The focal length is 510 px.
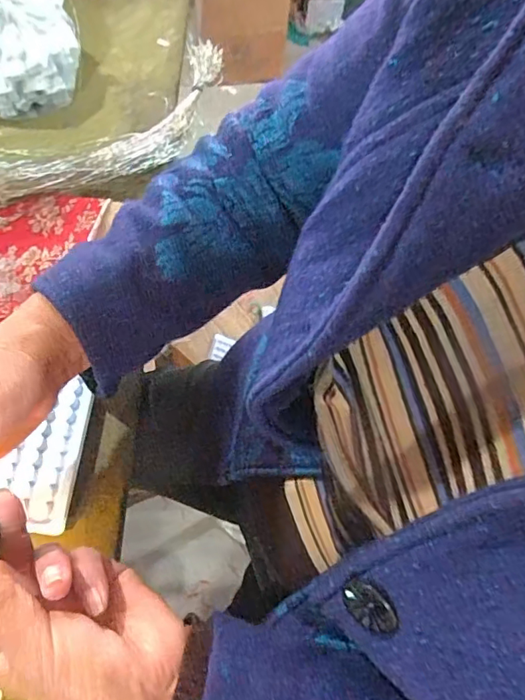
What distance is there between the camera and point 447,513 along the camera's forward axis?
0.200 m

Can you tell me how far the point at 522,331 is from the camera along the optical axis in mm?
234

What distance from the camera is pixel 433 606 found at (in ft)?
0.695

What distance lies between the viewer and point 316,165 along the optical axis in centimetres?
30.1

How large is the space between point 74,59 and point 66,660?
569mm

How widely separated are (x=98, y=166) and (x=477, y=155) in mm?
359

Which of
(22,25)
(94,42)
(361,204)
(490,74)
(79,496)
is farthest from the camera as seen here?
(94,42)

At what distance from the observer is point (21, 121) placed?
51.6 centimetres

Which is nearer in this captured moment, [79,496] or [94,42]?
[79,496]

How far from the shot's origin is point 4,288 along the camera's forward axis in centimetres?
38.8

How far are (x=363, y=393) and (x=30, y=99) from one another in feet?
1.526

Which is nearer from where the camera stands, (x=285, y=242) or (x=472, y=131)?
(x=472, y=131)

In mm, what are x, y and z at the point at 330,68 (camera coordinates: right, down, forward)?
(29, -144, 283)

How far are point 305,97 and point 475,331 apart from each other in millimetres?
156

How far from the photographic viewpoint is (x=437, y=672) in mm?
209

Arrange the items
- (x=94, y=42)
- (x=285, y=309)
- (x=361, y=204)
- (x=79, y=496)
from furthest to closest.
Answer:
(x=94, y=42) > (x=79, y=496) > (x=285, y=309) > (x=361, y=204)

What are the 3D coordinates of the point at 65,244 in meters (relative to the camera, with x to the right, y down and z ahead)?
(-0.173, -0.091, 0.418)

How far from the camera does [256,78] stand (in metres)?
1.831

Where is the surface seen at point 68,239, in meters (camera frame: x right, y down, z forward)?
(-0.171, -0.095, 0.419)

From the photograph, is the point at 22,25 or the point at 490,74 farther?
the point at 22,25

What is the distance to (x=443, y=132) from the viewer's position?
0.587ft

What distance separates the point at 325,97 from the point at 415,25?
69 mm

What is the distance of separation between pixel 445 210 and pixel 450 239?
11mm
